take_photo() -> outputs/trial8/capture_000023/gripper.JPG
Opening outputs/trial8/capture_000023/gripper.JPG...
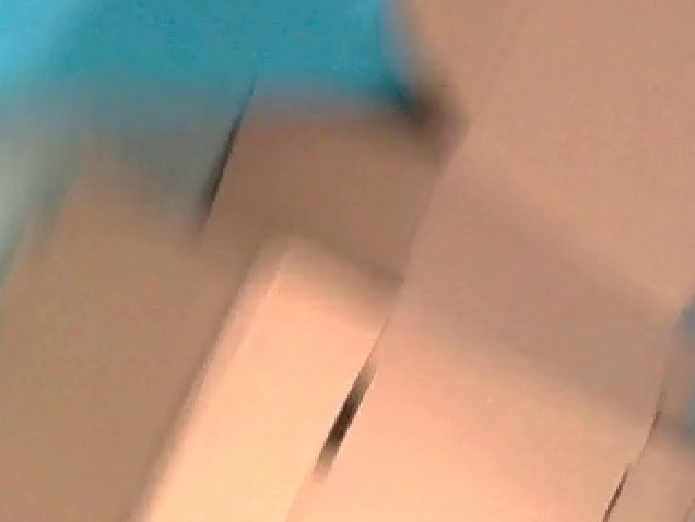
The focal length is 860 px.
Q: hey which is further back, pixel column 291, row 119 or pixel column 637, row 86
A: Pixel column 637, row 86
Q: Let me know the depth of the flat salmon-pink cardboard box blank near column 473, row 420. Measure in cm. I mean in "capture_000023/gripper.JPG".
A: ~22.5cm
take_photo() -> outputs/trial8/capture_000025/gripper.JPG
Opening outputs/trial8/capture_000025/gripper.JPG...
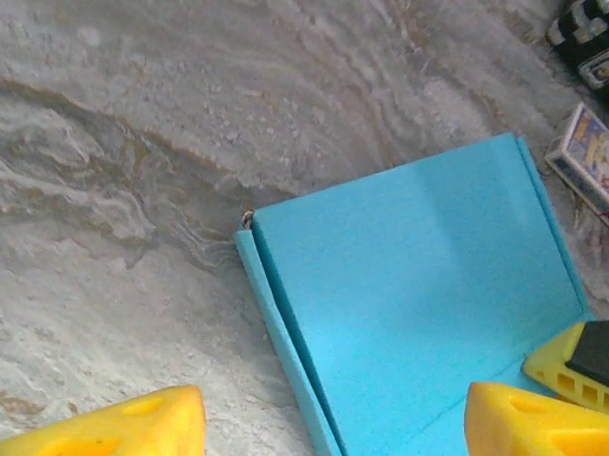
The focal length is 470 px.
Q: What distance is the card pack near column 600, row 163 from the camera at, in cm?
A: ~35.4cm
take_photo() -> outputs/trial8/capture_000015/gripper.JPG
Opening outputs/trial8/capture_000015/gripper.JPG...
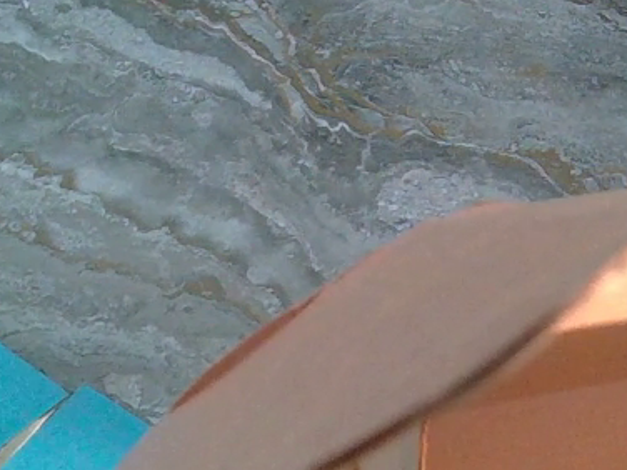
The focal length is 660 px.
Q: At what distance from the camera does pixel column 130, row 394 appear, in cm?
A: ~17.1cm
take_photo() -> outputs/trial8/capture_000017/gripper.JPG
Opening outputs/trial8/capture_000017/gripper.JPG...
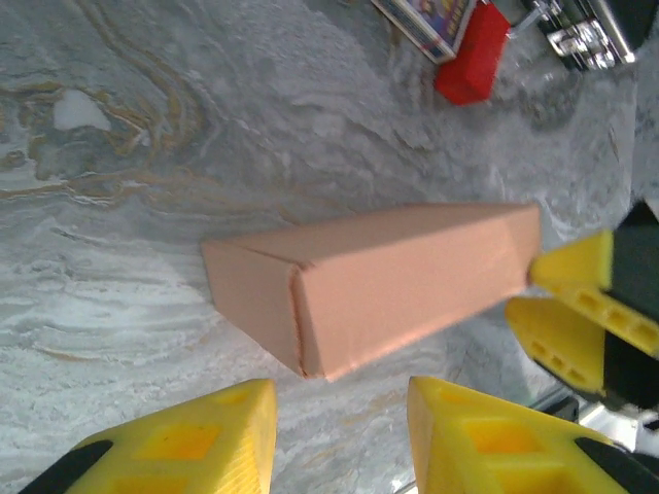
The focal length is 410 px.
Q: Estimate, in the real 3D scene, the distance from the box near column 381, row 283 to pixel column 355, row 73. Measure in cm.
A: ~16.5cm
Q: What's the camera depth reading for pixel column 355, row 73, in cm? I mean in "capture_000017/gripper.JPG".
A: ~25.9cm
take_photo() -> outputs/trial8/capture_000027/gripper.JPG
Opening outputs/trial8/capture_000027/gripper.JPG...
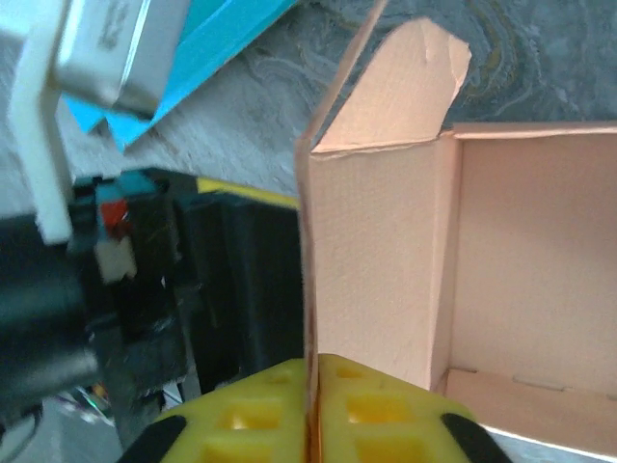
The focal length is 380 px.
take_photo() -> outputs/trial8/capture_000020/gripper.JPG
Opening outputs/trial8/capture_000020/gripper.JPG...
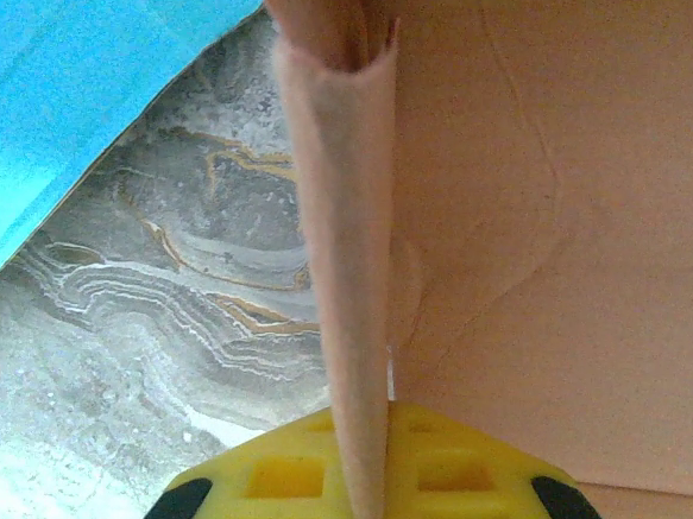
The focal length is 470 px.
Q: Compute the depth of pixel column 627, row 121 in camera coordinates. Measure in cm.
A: ~9.9cm
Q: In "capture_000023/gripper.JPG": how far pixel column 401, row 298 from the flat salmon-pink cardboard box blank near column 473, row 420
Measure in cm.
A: ~5.0cm
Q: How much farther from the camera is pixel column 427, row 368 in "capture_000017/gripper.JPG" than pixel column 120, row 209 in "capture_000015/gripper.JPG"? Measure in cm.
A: 13.5cm
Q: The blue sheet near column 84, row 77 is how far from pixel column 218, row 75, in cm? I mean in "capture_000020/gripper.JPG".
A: ~2.9cm
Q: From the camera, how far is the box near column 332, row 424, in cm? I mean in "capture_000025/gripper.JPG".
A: ~21.3cm
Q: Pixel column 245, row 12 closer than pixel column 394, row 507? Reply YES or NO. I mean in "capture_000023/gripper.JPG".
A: YES
